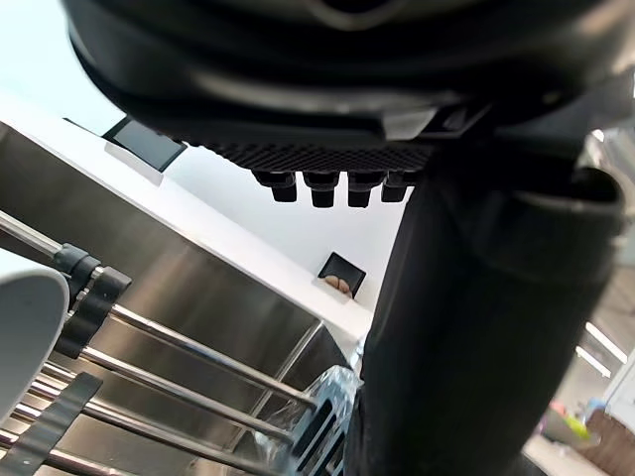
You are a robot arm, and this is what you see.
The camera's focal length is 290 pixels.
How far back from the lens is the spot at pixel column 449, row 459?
61 mm
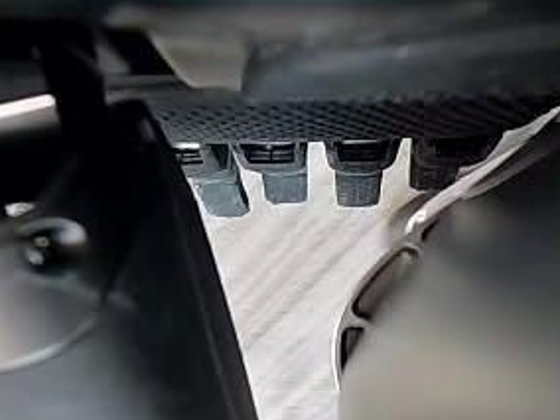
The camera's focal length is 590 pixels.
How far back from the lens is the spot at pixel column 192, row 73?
74 mm
